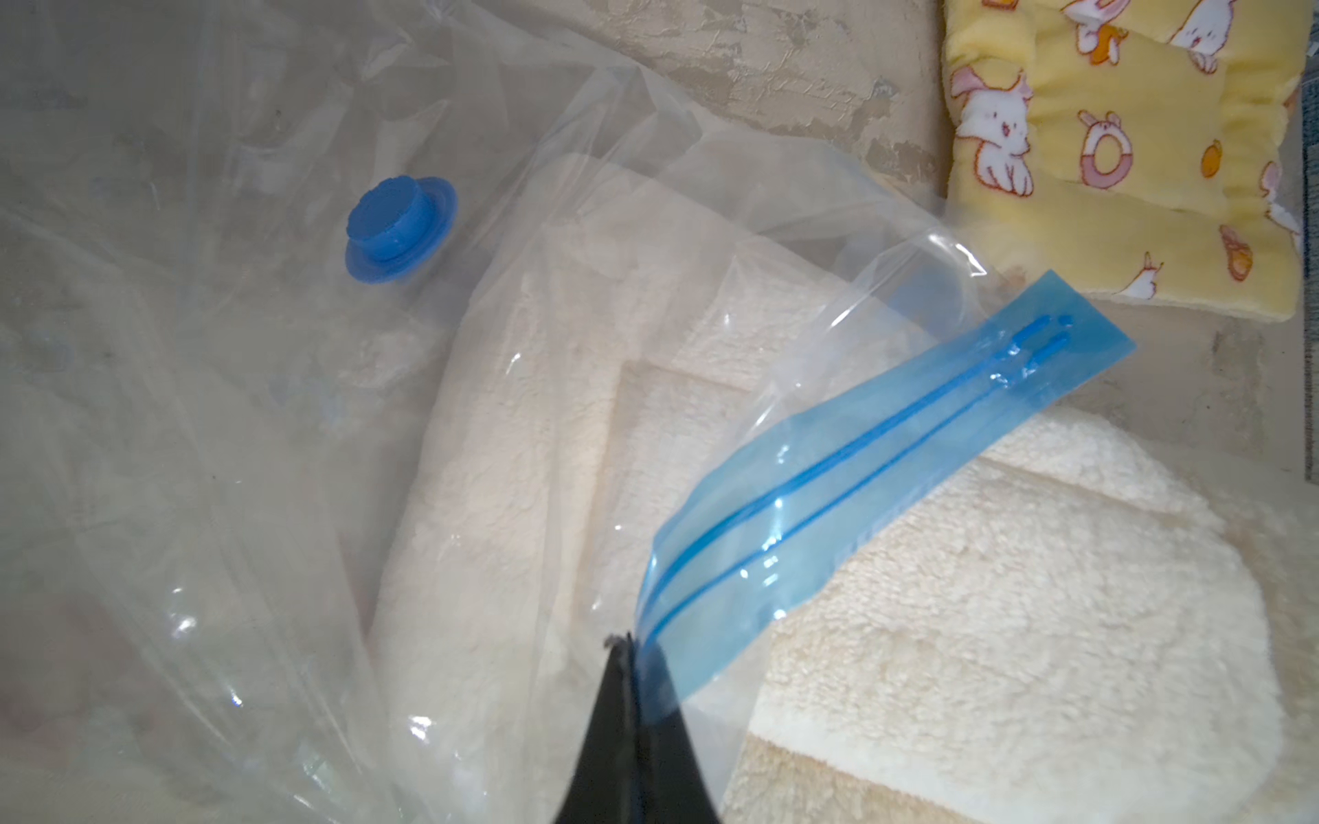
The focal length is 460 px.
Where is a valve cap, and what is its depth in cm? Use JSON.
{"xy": [400, 228], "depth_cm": 20.3}
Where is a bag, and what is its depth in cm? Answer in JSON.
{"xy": [214, 427], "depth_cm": 21.0}
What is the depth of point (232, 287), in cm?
21.2
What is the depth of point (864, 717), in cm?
12.6
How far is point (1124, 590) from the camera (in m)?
0.124
